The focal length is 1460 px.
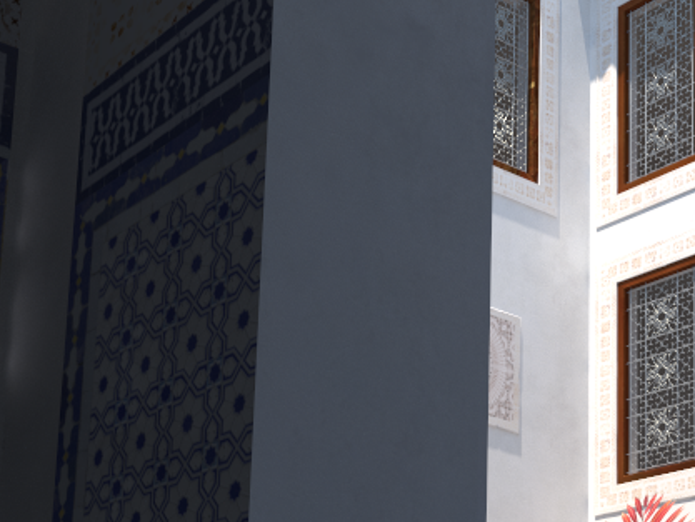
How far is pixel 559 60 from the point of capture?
24.9 ft

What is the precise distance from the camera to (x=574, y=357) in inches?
279

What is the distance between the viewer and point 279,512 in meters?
0.66

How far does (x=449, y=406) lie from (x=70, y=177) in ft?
2.00

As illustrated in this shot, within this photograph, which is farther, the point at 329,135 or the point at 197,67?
the point at 197,67

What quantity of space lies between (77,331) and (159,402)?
158mm

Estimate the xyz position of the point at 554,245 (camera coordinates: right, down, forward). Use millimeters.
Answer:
(962, -51, 7202)

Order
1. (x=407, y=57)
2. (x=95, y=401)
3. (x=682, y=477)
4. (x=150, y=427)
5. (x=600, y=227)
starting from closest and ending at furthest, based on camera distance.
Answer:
(x=407, y=57), (x=150, y=427), (x=95, y=401), (x=682, y=477), (x=600, y=227)

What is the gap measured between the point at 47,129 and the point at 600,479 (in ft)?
19.1

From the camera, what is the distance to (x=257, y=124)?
1.02m

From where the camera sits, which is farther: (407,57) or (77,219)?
(77,219)

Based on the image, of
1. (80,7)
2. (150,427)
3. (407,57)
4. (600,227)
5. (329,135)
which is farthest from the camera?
(600,227)

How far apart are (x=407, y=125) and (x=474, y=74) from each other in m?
0.06

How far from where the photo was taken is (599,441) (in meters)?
6.93

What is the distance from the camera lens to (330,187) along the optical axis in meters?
0.74

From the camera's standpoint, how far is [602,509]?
6.79 meters

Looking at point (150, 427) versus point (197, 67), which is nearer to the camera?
point (150, 427)

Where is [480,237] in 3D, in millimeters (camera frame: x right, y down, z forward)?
(69, -10, 801)

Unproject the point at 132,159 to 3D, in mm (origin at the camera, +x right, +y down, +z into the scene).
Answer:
(-166, -77, 1157)

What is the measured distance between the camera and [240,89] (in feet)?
3.45

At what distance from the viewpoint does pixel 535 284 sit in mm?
7044

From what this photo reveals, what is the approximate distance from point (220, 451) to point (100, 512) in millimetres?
155

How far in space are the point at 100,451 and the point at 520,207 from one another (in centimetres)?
613
